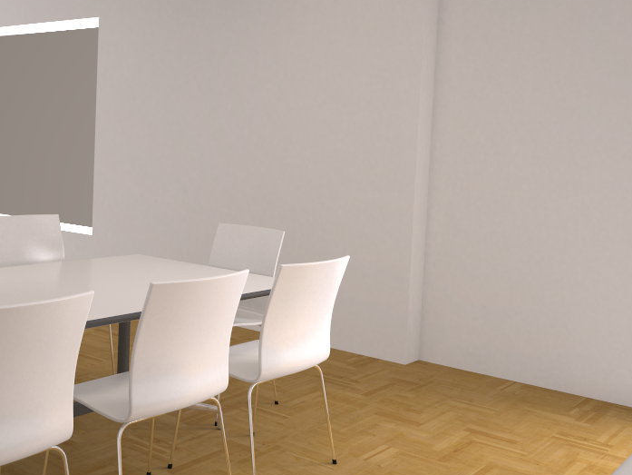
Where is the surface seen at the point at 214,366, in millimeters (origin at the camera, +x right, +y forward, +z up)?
(-365, 2900, -461)

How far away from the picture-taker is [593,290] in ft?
15.7

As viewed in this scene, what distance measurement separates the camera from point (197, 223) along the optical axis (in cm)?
636

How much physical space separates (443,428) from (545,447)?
1.61ft

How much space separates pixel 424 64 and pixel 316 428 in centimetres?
244

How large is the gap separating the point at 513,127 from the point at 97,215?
381 cm

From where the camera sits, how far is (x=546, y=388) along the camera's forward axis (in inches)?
196

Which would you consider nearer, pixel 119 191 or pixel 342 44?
pixel 342 44

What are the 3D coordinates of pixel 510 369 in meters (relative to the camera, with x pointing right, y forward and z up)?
(1.20, 5.11, -0.81)

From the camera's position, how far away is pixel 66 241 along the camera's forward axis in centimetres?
734

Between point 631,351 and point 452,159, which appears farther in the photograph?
point 452,159

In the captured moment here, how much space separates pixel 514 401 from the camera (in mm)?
4666

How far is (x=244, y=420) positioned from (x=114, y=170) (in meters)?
3.49

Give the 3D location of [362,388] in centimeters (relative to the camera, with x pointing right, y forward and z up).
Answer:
(27, 475, -87)

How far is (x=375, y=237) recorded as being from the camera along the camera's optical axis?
17.7 feet

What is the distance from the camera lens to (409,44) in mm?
5163

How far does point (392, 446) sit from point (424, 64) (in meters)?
2.49

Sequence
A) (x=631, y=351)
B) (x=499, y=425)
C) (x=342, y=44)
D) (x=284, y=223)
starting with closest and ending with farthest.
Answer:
(x=499, y=425) < (x=631, y=351) < (x=342, y=44) < (x=284, y=223)

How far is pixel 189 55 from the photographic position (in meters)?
6.30

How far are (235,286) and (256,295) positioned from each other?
2.56 feet

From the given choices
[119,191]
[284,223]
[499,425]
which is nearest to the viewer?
[499,425]

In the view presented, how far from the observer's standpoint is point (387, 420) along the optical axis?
4218 millimetres
